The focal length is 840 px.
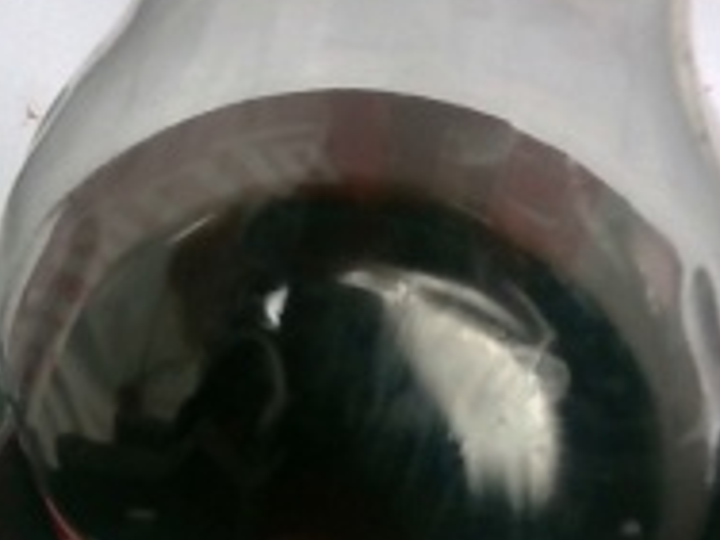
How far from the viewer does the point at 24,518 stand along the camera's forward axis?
0.247 feet

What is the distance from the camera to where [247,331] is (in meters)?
0.06

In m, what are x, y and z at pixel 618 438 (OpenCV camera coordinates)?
(0.021, 0.014, 0.070)

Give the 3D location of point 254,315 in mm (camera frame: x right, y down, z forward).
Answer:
(-8, 4, 63)

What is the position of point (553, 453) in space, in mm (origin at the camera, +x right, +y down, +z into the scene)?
(15, 14, 66)

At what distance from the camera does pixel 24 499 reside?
0.07 metres

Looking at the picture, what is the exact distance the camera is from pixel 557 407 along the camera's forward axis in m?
0.07

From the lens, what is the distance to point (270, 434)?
0.06 m

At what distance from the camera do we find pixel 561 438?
6.7 centimetres

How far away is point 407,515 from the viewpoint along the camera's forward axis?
0.204 ft

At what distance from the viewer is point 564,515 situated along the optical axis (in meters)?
0.07

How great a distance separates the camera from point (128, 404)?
63 millimetres
